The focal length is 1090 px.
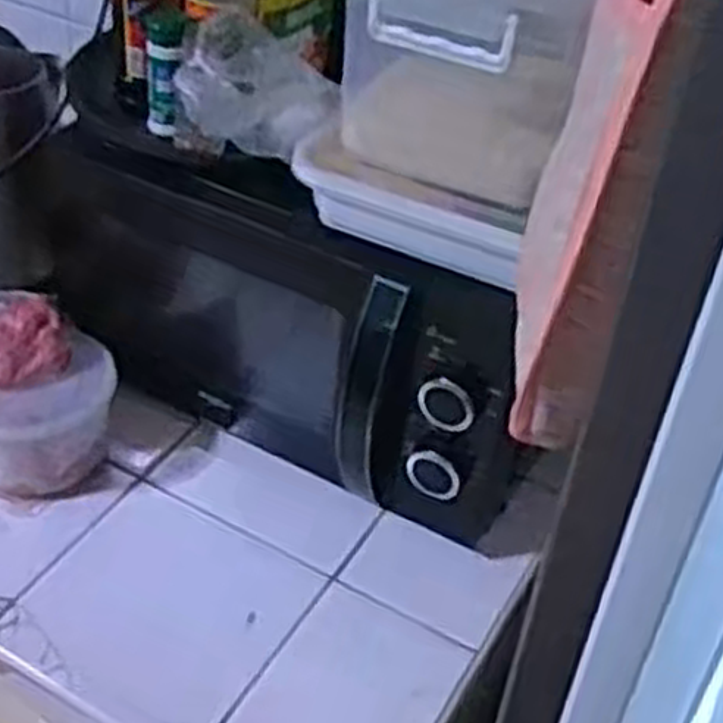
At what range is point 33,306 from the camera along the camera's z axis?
930 millimetres

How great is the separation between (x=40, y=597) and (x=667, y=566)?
2.112 feet

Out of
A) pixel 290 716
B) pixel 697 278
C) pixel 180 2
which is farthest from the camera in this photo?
pixel 180 2

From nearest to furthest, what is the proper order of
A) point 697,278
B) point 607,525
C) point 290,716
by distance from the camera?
point 697,278
point 607,525
point 290,716

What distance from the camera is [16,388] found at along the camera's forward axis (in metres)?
0.919

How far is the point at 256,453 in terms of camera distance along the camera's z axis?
1031mm

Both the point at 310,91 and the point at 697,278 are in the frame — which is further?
the point at 310,91

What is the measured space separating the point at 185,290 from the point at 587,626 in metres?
0.786

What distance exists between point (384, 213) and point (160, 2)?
10.11 inches

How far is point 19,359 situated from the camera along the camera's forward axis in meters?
0.919

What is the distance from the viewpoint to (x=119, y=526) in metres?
0.941

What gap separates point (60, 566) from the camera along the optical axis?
0.902 meters

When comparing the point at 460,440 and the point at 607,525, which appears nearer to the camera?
the point at 607,525

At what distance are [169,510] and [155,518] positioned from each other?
0.054ft

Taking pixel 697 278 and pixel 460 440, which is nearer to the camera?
pixel 697 278

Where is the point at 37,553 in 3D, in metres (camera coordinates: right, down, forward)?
(-0.274, 0.162, 0.908)

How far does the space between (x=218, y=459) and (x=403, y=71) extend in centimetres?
42.3

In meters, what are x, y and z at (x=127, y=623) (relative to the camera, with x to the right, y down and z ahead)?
(-0.187, 0.208, 0.859)

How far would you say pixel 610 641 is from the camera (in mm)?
389

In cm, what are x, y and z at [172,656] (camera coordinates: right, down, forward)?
(-14.7, 22.7, 84.0)

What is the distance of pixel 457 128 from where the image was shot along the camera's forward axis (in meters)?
0.788

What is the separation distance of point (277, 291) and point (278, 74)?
339mm

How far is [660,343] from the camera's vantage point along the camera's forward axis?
0.315m
